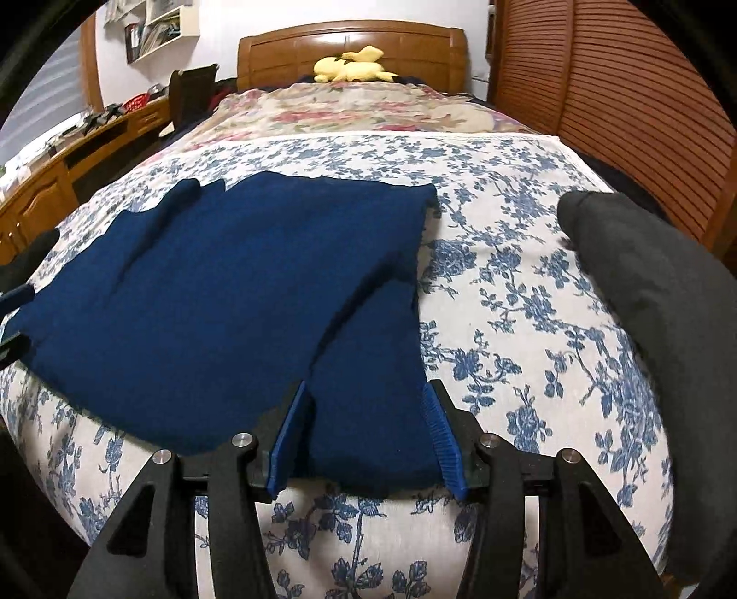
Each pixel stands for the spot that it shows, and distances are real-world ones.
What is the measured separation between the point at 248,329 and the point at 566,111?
96.6 cm

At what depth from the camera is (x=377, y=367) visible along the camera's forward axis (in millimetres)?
144

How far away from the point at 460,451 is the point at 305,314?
0.396 ft

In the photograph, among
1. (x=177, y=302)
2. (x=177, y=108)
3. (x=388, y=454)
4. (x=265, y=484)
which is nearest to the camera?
(x=265, y=484)

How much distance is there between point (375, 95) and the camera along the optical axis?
1165 millimetres

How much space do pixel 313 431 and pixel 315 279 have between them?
10.3 centimetres

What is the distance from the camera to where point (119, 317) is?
0.172 m

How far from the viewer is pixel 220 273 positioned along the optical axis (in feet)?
0.670

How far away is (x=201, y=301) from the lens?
0.184 metres

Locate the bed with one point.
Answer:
(505, 286)

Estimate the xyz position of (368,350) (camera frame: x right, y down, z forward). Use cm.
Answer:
(0.1, 2.2, 15.2)

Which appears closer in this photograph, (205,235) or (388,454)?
(388,454)

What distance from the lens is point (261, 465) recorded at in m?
0.069

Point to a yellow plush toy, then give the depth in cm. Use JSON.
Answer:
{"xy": [350, 66], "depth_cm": 121.2}

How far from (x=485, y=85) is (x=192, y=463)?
1959 mm

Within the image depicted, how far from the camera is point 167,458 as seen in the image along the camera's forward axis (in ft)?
0.206

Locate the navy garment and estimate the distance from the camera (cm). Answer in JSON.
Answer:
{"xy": [221, 296], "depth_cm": 18.6}

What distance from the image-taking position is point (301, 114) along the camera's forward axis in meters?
0.856

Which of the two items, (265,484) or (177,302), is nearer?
(265,484)

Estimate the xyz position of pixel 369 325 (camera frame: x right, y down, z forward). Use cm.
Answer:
(0.2, 1.0, 16.4)
